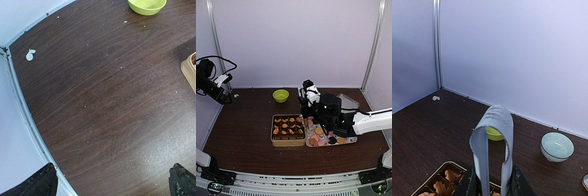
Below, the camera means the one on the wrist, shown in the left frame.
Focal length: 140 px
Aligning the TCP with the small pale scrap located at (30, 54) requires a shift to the left.
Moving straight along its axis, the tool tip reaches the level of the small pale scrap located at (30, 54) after 0.312 m.
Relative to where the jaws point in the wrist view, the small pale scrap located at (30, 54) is 0.074 m up.
